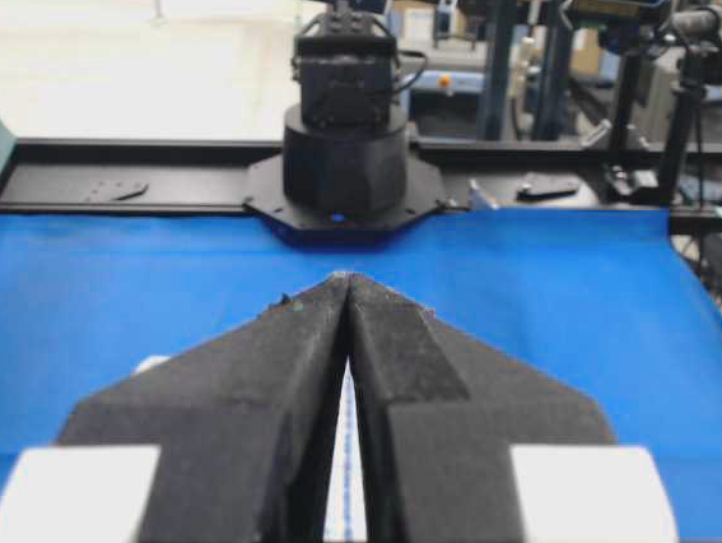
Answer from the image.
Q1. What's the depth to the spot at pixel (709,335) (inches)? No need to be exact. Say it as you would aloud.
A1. twenty-six inches

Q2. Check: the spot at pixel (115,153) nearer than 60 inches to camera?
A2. yes

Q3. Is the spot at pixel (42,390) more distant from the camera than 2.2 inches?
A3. yes

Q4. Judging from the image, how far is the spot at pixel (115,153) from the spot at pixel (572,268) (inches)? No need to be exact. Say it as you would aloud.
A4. twenty-one inches

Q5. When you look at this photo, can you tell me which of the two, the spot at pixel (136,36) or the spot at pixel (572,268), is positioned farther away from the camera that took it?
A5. the spot at pixel (136,36)

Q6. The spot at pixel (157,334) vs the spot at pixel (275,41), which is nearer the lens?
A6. the spot at pixel (157,334)

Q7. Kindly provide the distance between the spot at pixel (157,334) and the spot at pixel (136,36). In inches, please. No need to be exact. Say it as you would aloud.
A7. one hundred seventy inches

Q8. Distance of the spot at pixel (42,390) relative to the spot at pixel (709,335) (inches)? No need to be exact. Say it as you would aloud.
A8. twenty-six inches

